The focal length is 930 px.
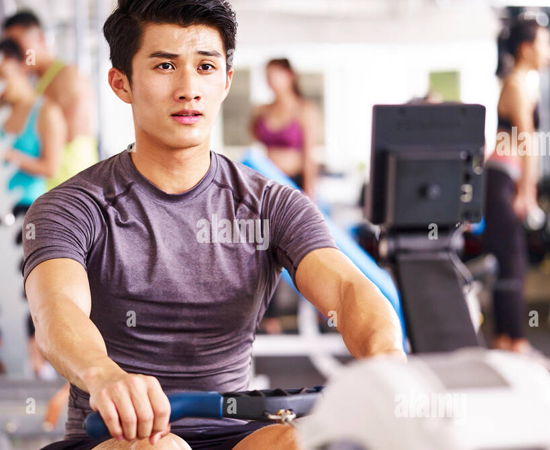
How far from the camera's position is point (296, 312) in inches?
280

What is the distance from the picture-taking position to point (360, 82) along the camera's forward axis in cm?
1019

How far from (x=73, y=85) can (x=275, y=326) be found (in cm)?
264

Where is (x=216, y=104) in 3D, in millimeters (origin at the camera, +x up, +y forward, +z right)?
(177, 1381, -86)

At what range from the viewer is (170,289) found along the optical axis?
4.42 ft

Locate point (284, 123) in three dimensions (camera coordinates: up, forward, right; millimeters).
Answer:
(585, 5396, 55)

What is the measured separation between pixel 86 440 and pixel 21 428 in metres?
1.77

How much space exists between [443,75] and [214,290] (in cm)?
901

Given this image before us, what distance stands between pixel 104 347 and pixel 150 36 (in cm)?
46

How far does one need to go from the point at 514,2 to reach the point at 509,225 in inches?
212

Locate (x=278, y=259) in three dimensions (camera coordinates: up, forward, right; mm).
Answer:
(-55, 1460, 5)

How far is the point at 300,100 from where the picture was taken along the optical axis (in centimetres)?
541

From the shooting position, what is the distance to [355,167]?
974 cm

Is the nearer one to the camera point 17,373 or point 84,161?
point 84,161

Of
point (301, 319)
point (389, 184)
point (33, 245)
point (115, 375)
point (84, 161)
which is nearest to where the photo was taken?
point (115, 375)

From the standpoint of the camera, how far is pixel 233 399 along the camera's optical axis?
0.99m

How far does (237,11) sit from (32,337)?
6.08 metres

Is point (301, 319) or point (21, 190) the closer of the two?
point (21, 190)

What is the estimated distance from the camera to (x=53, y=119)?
327 cm

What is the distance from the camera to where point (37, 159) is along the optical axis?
3.32 metres

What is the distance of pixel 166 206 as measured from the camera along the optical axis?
54.8 inches

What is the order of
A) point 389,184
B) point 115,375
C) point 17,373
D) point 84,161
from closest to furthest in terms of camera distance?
point 115,375
point 389,184
point 84,161
point 17,373

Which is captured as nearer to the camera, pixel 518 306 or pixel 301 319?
pixel 518 306
